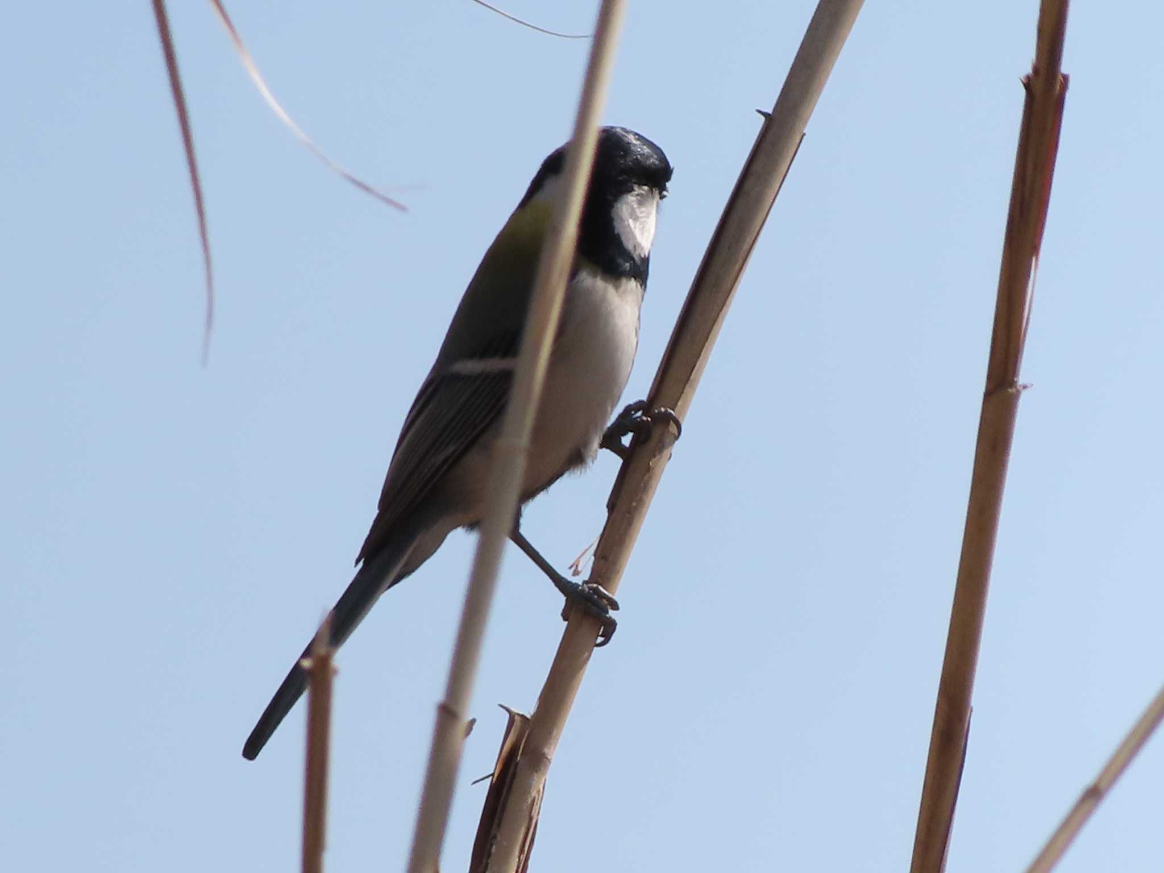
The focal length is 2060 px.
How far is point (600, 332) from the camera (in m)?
0.370
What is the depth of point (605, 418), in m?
0.372
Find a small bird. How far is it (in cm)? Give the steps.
Location: (484, 383)
Opposite edges: (252, 756), (657, 146)
Apparent span = √((657 - 252)² + (756 - 146)²) = 732 px
Real span ≈ 13.4 cm
Depth = focal length × real span / apparent span = 2060 × 13.4 / 732 = 37.7 cm
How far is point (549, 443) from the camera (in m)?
0.375
